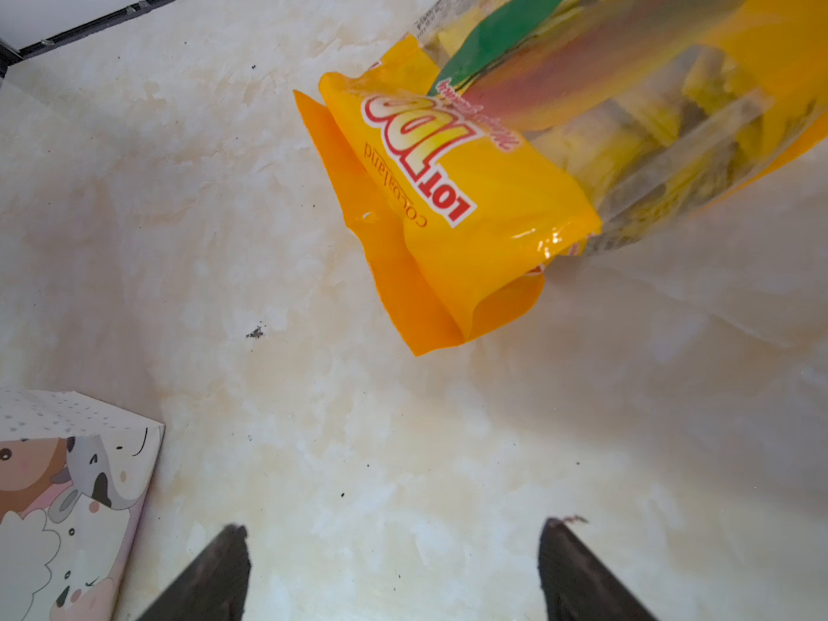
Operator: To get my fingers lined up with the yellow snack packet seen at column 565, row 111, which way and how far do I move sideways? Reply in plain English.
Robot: Approximately 2.3 inches to the right.
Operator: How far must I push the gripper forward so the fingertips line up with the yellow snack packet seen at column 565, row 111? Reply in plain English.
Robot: Something like 3.2 inches.
